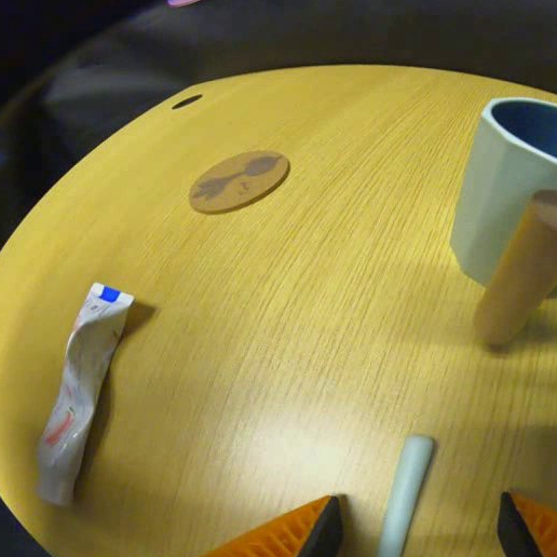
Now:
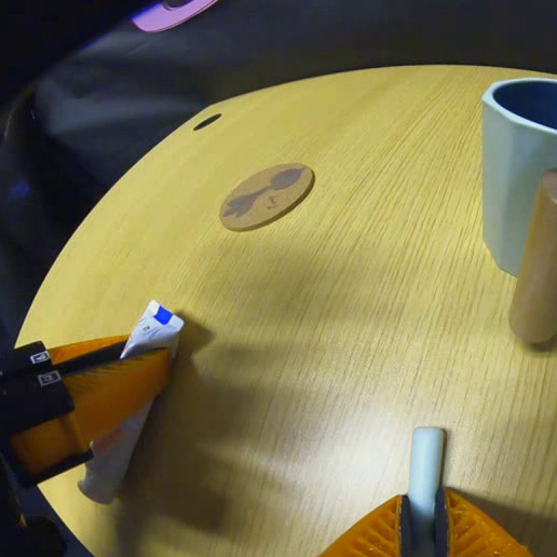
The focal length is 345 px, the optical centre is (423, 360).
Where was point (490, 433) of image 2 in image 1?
[448, 428]
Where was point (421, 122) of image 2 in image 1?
[401, 125]
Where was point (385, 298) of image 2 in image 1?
[352, 293]
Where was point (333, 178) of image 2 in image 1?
[308, 170]
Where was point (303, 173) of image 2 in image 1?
[279, 162]
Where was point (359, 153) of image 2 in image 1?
[337, 149]
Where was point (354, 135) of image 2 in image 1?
[333, 130]
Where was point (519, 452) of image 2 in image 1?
[475, 446]
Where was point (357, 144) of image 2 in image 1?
[336, 139]
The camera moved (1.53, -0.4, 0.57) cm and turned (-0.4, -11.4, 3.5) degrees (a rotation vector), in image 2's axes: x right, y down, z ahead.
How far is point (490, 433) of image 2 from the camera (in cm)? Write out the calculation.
In image 1: (448, 428)
Lens distortion: too large to triangulate
Depth by eye ≈ 14.9 cm
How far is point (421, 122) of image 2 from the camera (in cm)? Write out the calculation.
In image 1: (401, 125)
Lens distortion: too large to triangulate
Depth by eye ≈ 24.2 cm
